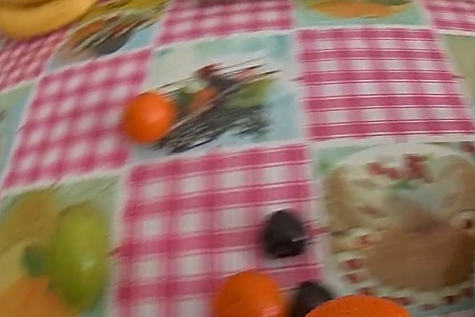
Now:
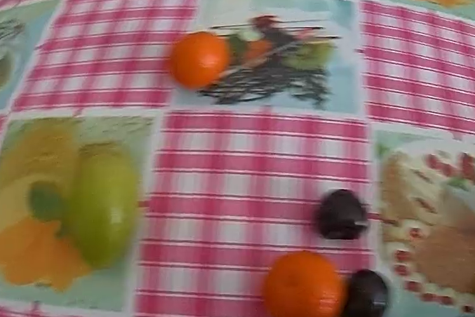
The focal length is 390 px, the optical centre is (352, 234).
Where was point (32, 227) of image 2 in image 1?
[25, 284]
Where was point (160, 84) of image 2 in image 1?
[121, 145]
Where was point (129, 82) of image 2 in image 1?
[96, 147]
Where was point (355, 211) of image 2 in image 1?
[293, 228]
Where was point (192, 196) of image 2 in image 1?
[153, 239]
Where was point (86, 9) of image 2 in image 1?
[55, 88]
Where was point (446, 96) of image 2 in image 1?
[388, 103]
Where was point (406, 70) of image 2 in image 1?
[345, 87]
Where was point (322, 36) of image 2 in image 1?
[261, 73]
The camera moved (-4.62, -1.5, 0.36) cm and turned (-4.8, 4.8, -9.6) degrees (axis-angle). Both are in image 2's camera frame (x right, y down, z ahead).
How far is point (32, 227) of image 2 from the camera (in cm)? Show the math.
In image 1: (25, 284)
Lens distortion: too large to triangulate
Estimated depth ~ 16.3 cm
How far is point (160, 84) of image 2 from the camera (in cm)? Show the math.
In image 1: (121, 145)
Lens distortion: too large to triangulate
Estimated depth ~ 20.9 cm
